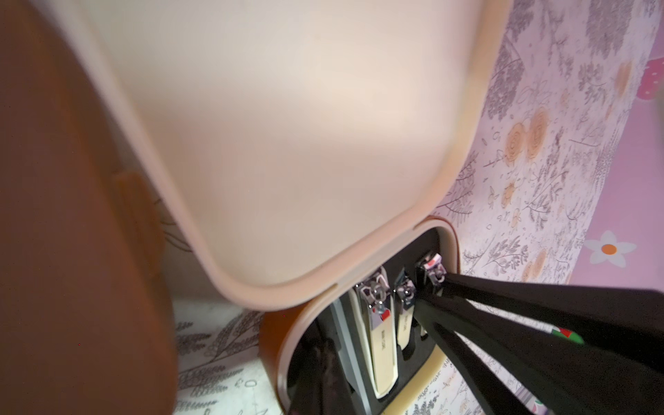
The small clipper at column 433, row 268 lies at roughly 126 millimetres from the camera.
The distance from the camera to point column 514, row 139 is 166 millimetres.
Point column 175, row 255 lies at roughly 64 millimetres from the camera.
